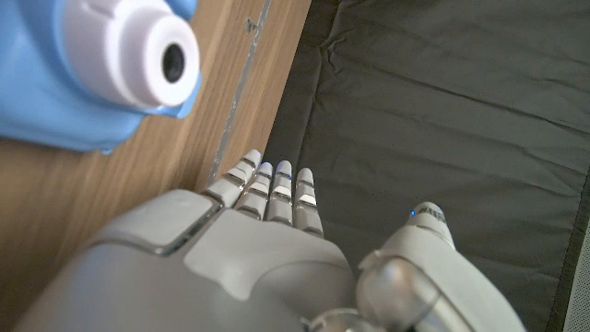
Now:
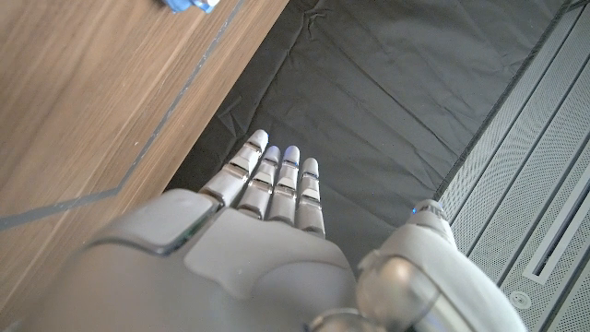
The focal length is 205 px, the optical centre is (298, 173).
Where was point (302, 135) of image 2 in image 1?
[359, 186]
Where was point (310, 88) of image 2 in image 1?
[352, 127]
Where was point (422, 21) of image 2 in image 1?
out of view
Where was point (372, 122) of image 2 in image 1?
[448, 136]
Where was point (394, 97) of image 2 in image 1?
[466, 94]
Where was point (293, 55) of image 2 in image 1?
[320, 98]
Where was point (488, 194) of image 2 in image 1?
out of view
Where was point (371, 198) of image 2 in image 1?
[482, 239]
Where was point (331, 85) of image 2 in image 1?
[377, 113]
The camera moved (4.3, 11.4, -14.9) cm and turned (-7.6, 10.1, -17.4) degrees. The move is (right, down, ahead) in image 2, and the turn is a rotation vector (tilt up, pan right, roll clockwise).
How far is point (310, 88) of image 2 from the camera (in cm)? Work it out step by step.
Same point in image 1: (352, 127)
Lens distortion: small, but non-square pixels can throw off triangulation
Depth ≈ 67.2 cm
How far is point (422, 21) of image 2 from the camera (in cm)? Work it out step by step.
Same point in image 1: out of view, so can't triangulate
Depth ≈ 70.7 cm
